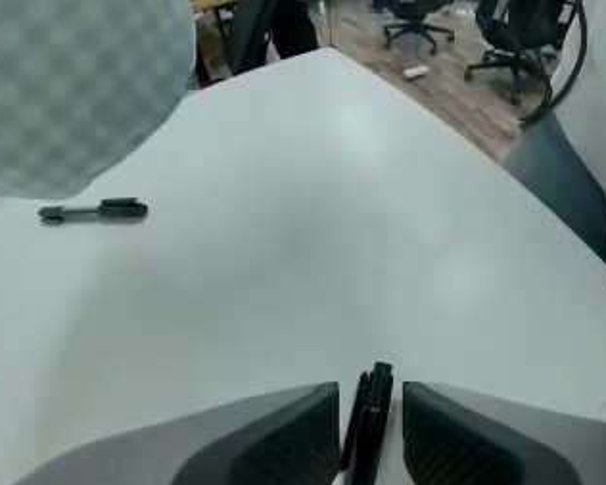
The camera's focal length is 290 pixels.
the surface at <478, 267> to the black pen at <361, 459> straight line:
10.5 centimeters.
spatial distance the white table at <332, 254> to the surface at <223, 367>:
7.7 centimeters.
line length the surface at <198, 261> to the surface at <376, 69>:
181.3 centimeters.
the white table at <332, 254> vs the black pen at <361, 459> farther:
The white table.
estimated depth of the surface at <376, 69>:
156.0 centimeters.
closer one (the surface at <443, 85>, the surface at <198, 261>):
The surface at <198, 261>.
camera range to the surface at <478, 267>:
13.0 centimeters.
